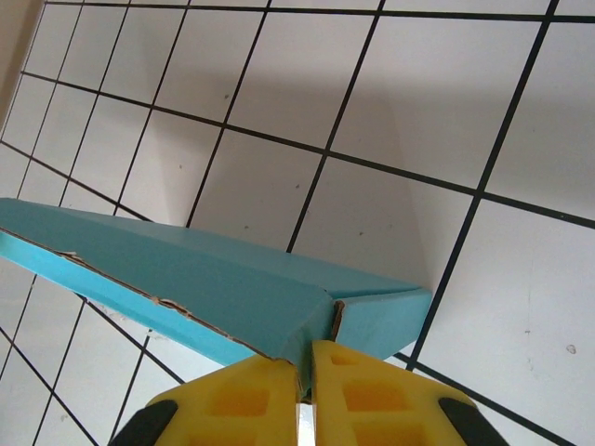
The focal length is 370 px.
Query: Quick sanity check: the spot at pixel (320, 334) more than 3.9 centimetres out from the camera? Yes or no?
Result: yes
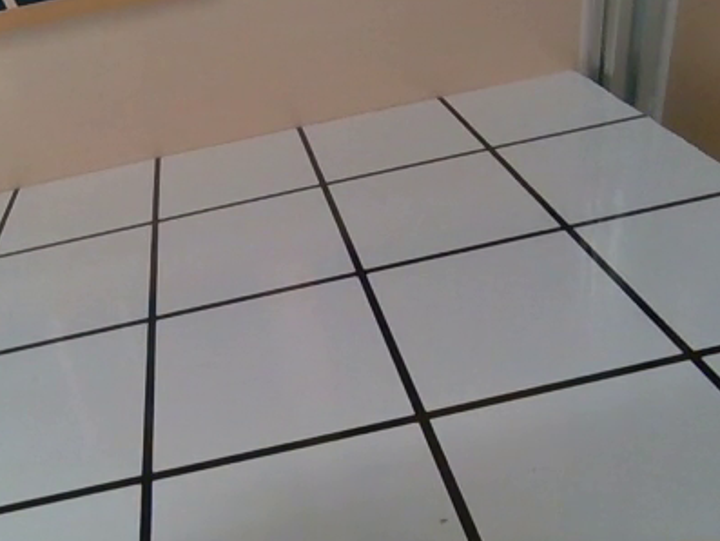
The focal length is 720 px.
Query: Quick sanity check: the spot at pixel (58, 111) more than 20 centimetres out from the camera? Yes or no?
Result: yes
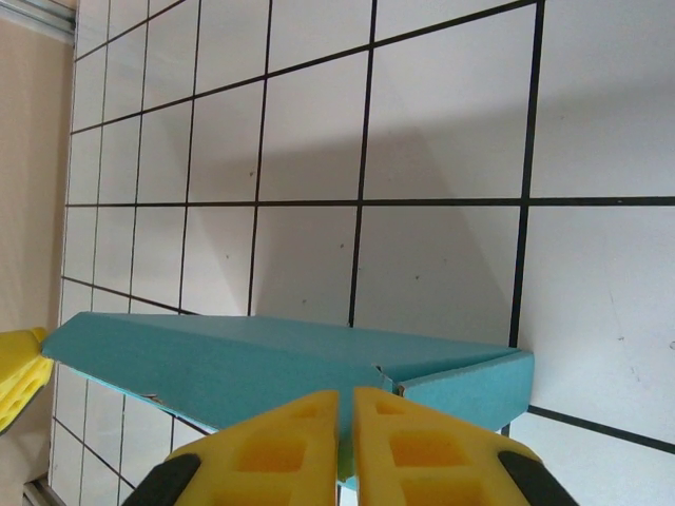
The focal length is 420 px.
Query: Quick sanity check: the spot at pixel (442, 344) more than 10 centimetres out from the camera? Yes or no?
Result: yes
